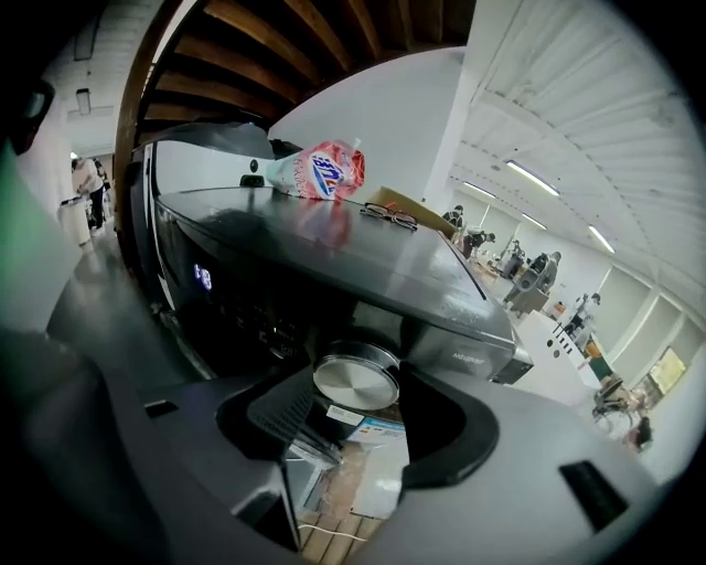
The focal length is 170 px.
The range from the camera to the dial seen at [357, 380] is 0.10 m.
Seen from the camera, the point at [489, 162] lies at a depth of 2.76 m.
Looking through the camera, the point at [413, 192] is about 1.32 m away.
In this image, the depth of the point at [436, 292] is roughly 0.11 m.
Of the point at [386, 322] and the point at [416, 140], the one in front from the camera's view is the point at [386, 322].
